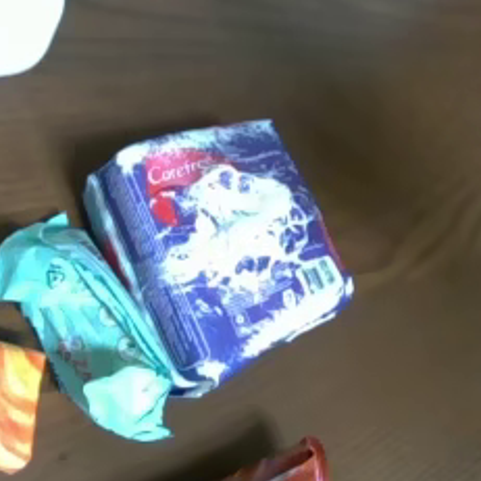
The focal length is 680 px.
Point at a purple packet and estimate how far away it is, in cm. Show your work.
Location: (205, 215)
Edge pixels: (164, 138), (270, 346)
Size in the image = sqrt((270 - 164)^2 + (346 - 138)^2) = 233 px
Real size: about 11.7 cm
Depth = focal length * real size / size in the image = 680 * 11.7 / 233 = 34.1 cm
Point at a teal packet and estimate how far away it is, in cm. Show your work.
Location: (51, 275)
Edge pixels: (13, 236), (161, 416)
Size in the image = sqrt((161 - 13)^2 + (416 - 236)^2) = 233 px
Real size: about 10.5 cm
Depth = focal length * real size / size in the image = 680 * 10.5 / 233 = 30.6 cm
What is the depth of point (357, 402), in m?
0.43
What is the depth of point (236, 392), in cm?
38.4
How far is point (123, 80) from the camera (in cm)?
42.6
